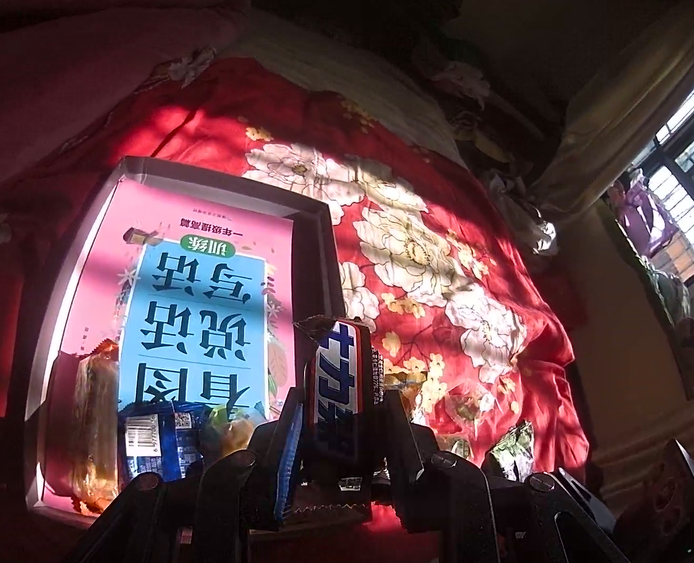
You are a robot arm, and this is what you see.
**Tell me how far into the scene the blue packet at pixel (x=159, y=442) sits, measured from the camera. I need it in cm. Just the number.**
14

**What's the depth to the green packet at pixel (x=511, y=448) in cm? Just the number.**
16

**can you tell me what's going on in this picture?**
a black gripper is holding a wrapped snack bar over a bed with a floral cover, next to a shallow box that has a chinese workbook cover and some other packets in it.

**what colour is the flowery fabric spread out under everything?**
it's red, with pale white and yellow flowers on it.

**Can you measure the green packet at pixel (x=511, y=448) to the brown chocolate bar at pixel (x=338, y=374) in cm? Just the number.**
13

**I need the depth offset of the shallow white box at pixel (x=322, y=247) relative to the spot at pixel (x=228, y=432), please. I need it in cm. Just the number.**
16

